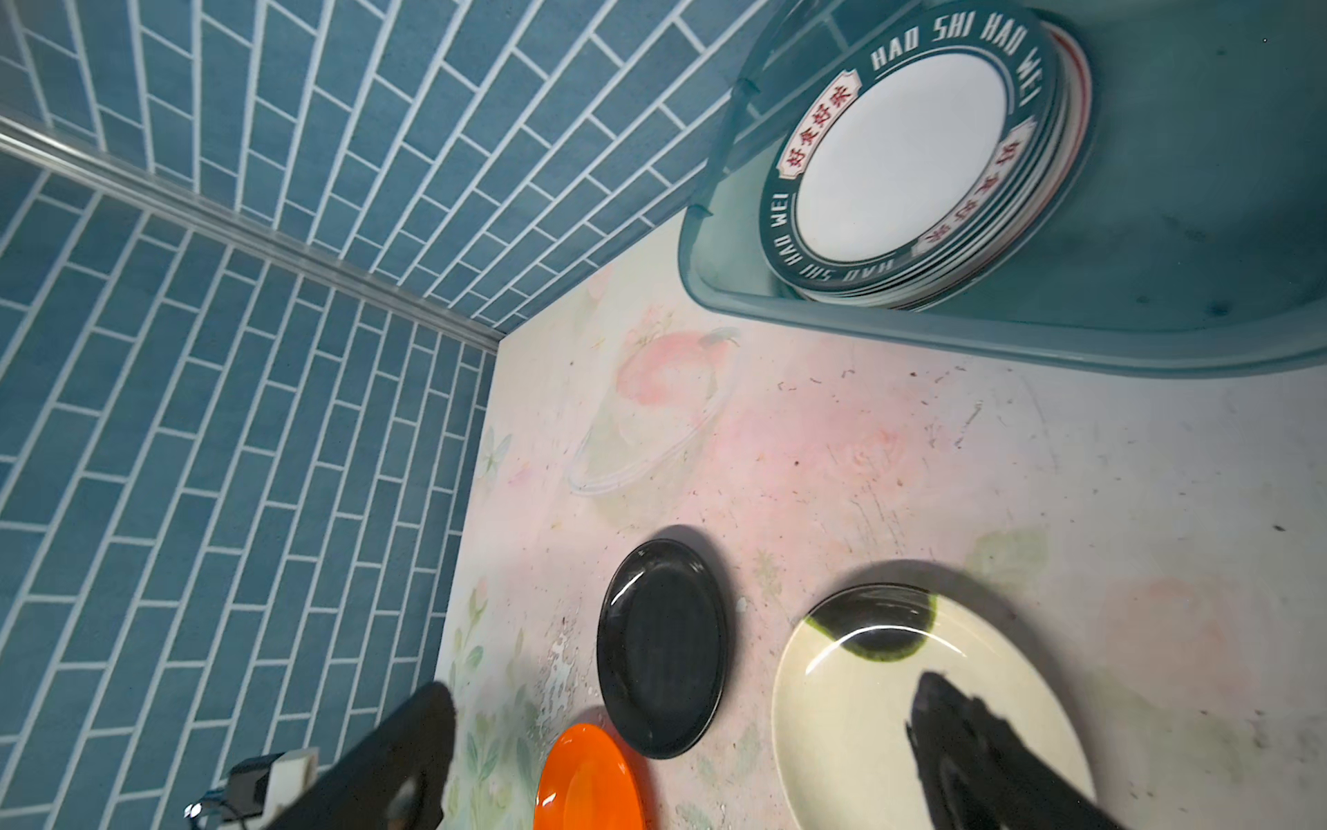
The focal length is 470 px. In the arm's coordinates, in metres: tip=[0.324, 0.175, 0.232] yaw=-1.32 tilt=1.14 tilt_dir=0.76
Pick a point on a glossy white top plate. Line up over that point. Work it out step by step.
Glossy white top plate: at (905, 151)
Spot straight below the gripper: (984, 681)
Gap right in the image ≈ 0.042 m (measured in the arm's xy plane; from this camera angle, the point appears left of the landing spot)
Gap up in the image ≈ 0.292 m
Image right, in the arm's axes = (cos(yaw), sin(yaw)) = (cos(-1.32), sin(-1.32)) = (0.248, -0.969)
Image up, in the arm's axes = (-sin(yaw), cos(yaw)) = (0.969, 0.248)
Move = gap right × image right + gap up × image up = 0.042 × (0.248, -0.969) + 0.292 × (0.969, 0.248) = (0.293, 0.032) m
New position = tip + move = (0.324, 0.175) + (0.293, 0.032) = (0.617, 0.207) m
Length of the move = √(0.293² + 0.032²) = 0.295 m
Lined up before moving (within 0.02 m)? 0.295 ≥ 0.02, so no
